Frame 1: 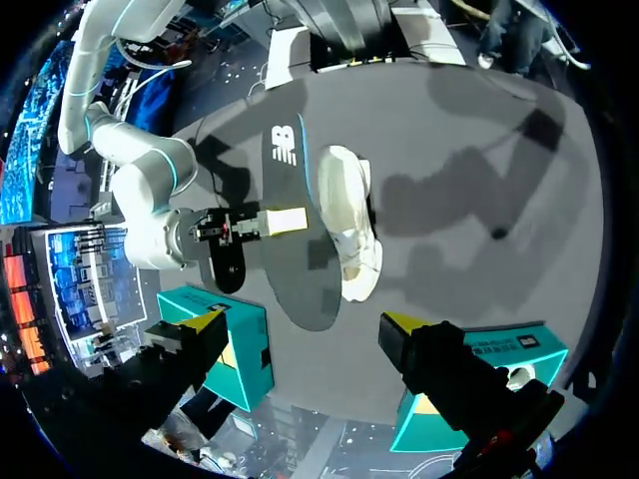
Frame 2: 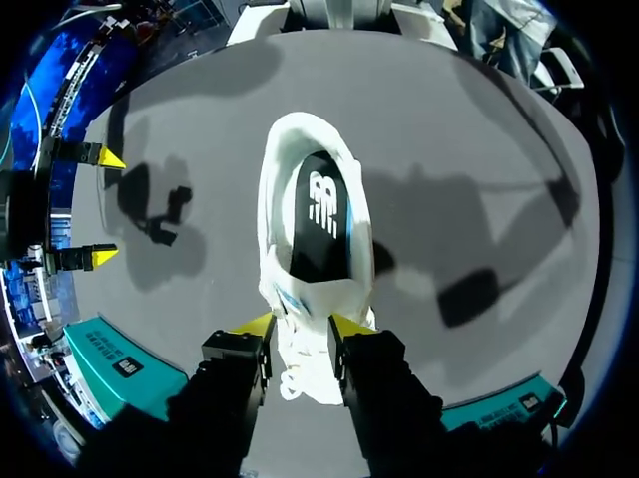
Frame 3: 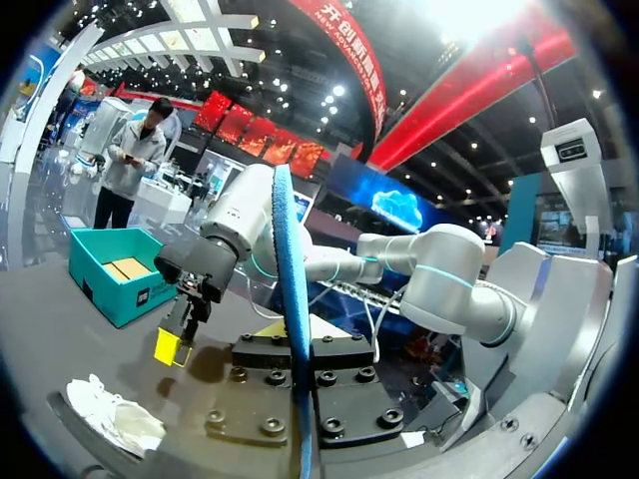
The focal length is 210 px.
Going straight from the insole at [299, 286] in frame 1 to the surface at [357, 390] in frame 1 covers 438 millimeters.
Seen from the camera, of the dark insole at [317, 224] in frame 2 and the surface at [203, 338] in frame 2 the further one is the surface at [203, 338] in frame 2.
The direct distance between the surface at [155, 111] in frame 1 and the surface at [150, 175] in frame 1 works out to 2470 millimeters.
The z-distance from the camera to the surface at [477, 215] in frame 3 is 5769 millimeters.
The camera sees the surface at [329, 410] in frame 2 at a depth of 240 millimeters.
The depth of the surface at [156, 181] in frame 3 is 3903 millimeters.
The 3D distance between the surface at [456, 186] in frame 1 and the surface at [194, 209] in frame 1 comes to 739 millimeters.
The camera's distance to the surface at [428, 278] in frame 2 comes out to 219 millimeters.
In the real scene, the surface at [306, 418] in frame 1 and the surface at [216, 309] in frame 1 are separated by 2024 millimeters, point to point.
